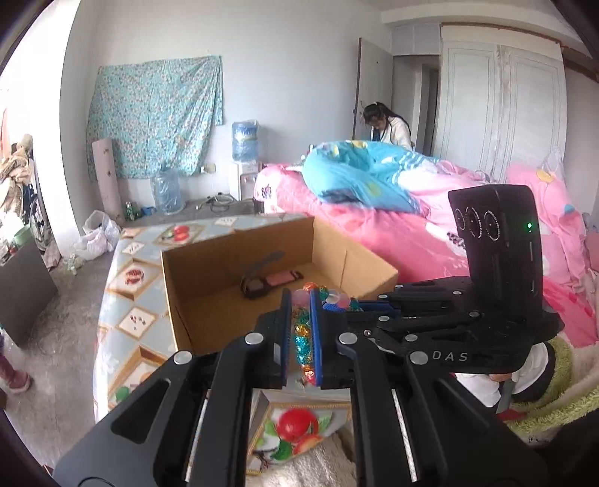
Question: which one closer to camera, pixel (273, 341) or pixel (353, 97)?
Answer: pixel (273, 341)

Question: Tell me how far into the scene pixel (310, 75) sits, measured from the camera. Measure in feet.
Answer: 6.7 ft

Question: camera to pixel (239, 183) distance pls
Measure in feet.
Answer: 6.8 ft

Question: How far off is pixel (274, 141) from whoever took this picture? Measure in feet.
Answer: 7.3 ft

